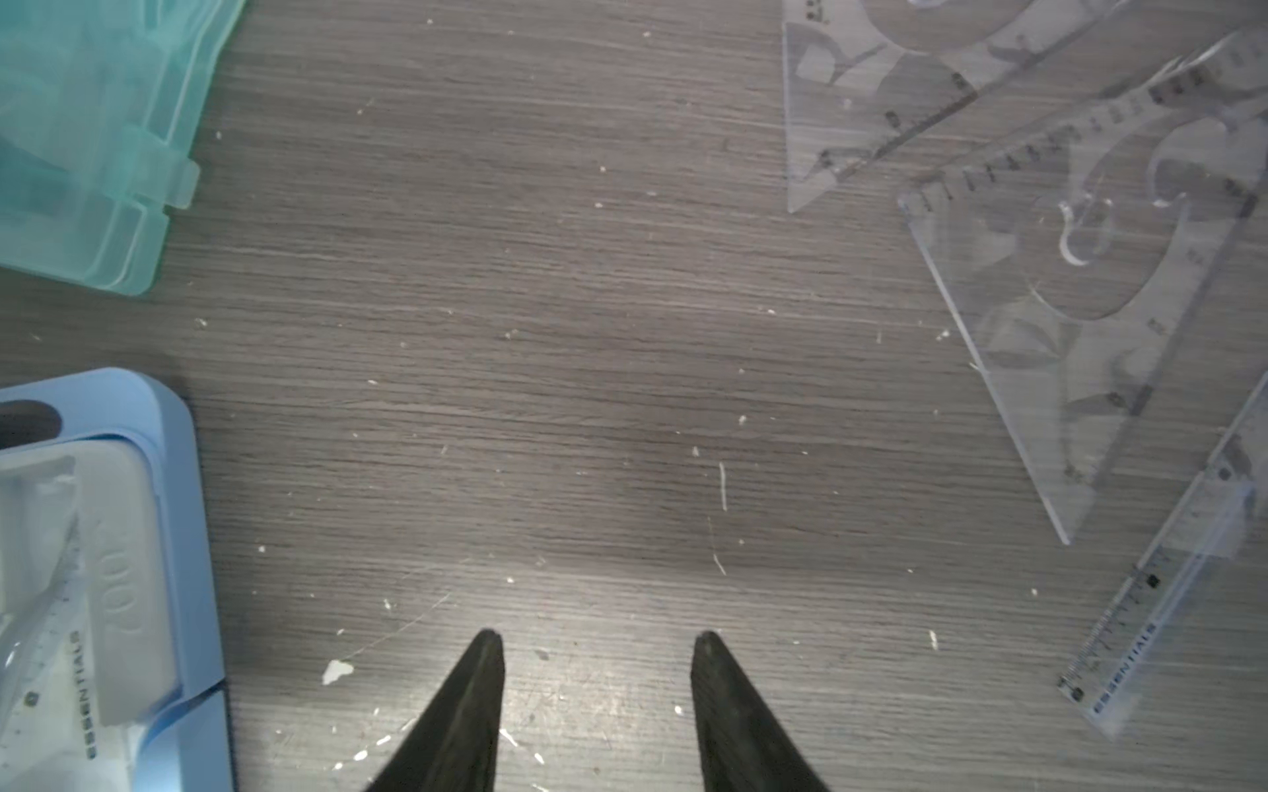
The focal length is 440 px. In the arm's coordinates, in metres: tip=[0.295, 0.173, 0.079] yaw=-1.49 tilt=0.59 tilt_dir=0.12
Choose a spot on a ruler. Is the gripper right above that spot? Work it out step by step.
Ruler: pixel (1098, 672)
Going straight down, the gripper lands at: (620, 572)
Gap right in the image ≈ 0.173 m
Gap up in the image ≈ -0.031 m
Image right, in the arm's axes = (cos(yaw), sin(yaw)) = (cos(-1.49), sin(-1.49)) = (0.081, -0.997)
Image up, in the arm's axes = (-sin(yaw), cos(yaw)) = (0.997, 0.081)
Move = gap right × image right + gap up × image up = 0.173 × (0.081, -0.997) + (-0.031) × (0.997, 0.081) = (-0.017, -0.175) m
Goal = tip + move = (0.295, 0.173) + (-0.017, -0.175) = (0.278, -0.002) m
Length of the move = √((-0.017)² + (-0.175)²) = 0.176 m
Lined up (within 0.02 m)? 0.176 ≥ 0.02, so no
